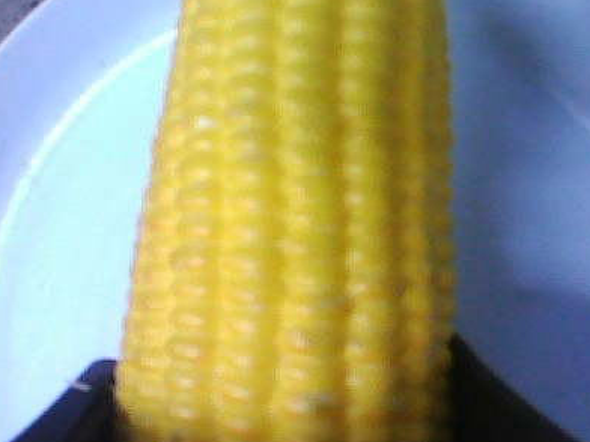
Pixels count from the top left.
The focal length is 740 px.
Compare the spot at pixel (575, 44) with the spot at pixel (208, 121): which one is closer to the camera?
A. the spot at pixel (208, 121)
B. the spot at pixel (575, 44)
A.
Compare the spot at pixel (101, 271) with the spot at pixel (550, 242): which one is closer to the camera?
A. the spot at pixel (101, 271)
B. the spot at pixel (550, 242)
B.
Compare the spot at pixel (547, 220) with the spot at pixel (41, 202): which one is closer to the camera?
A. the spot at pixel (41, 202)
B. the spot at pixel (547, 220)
B.
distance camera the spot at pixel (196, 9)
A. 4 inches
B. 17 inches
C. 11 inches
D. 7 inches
A.
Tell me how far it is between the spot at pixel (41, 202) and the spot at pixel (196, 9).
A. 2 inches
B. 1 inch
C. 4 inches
C.
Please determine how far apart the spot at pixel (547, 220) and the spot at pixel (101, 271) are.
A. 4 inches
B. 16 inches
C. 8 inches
A.
